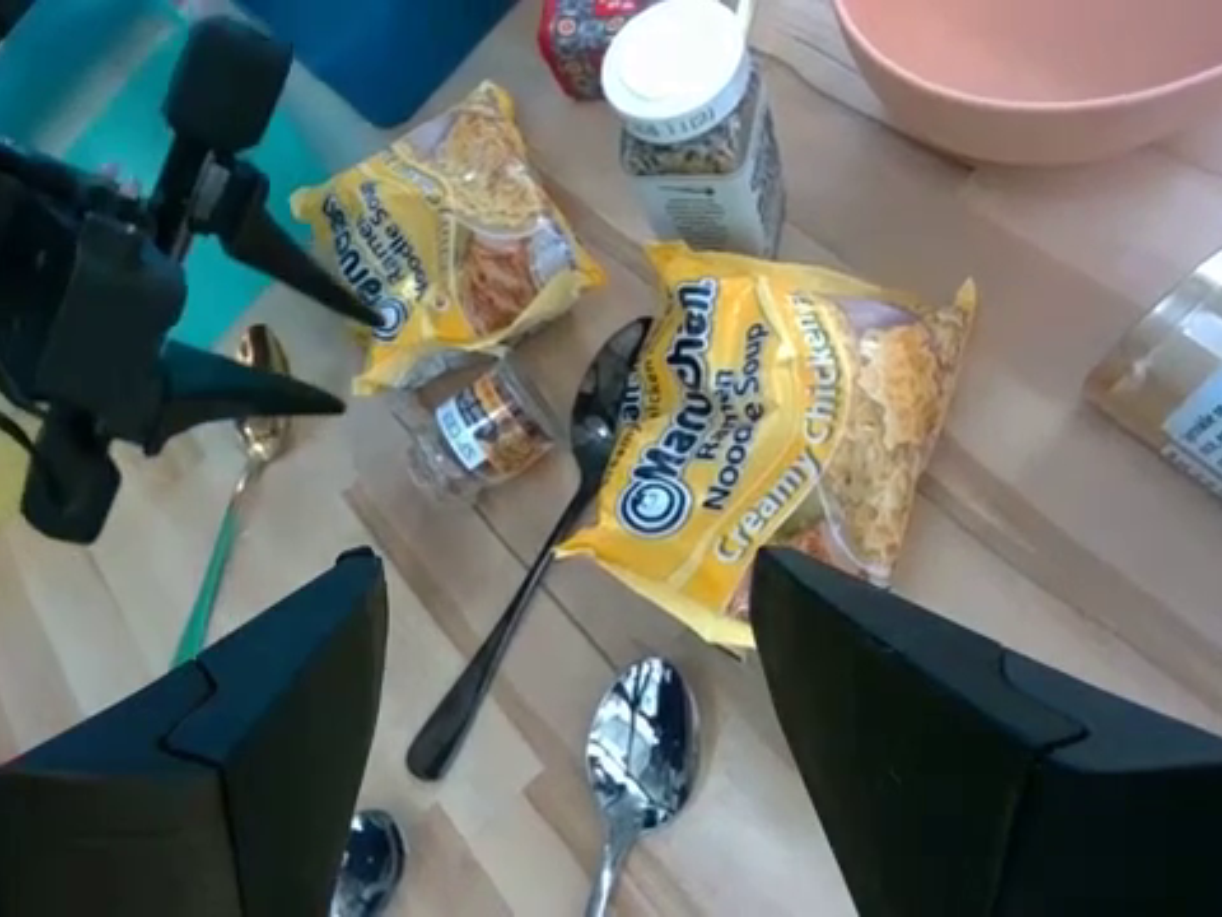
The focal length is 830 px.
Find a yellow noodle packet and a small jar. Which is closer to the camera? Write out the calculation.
Yellow noodle packet: pixel (795, 373), depth ≈ 25.9 cm
Small jar: pixel (482, 436), depth ≈ 32.3 cm
Depths: 25.9 < 32.3
Closer: yellow noodle packet
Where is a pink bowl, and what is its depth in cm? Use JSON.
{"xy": [1019, 80], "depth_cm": 30.8}
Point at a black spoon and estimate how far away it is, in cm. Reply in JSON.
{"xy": [596, 406], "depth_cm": 32.4}
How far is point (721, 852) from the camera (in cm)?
28.3
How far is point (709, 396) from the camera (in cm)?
27.3
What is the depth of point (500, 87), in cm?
39.3
